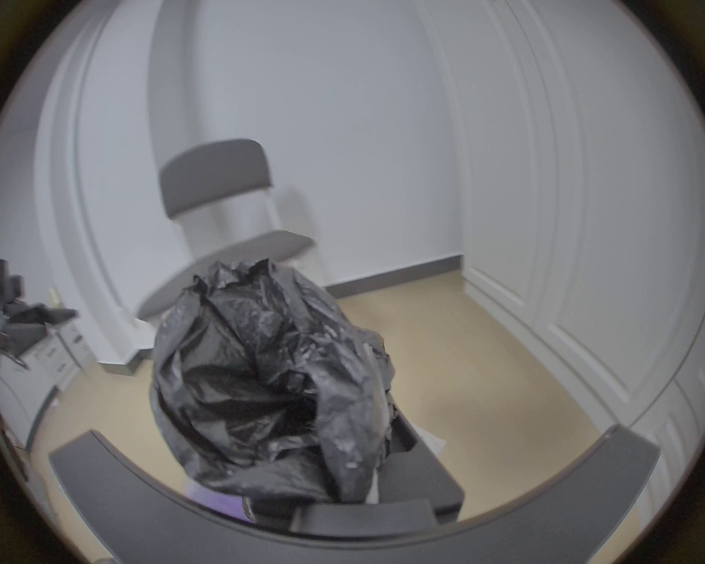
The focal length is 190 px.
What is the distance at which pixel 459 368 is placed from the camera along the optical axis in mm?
489

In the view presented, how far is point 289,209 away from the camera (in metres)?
0.79

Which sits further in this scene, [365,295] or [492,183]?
[365,295]

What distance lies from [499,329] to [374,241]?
64.3cm

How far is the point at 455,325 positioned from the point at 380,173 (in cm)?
69.5

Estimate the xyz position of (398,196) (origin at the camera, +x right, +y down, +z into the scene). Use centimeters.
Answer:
(21.5, -38.7, 80.6)

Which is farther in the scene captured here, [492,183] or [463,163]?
[463,163]

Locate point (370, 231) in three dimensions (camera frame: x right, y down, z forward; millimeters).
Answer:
(86, -238, 865)

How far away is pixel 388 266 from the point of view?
0.95 m

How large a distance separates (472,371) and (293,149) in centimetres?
103.2

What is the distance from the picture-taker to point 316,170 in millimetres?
730

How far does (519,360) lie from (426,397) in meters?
0.32

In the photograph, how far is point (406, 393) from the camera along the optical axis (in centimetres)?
46.5

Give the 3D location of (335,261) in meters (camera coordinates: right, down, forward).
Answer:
(-0.079, -0.098, 0.914)

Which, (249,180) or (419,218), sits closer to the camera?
(249,180)

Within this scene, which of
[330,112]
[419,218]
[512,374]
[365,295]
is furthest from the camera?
[365,295]

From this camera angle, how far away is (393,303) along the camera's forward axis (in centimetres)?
85.6

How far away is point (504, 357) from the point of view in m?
0.46

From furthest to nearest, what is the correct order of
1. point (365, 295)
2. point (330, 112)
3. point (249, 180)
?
1. point (365, 295)
2. point (330, 112)
3. point (249, 180)

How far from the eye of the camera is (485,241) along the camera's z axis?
573 millimetres

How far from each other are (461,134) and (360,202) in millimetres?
487

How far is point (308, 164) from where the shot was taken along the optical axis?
71.4 centimetres

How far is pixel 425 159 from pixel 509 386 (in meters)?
0.91
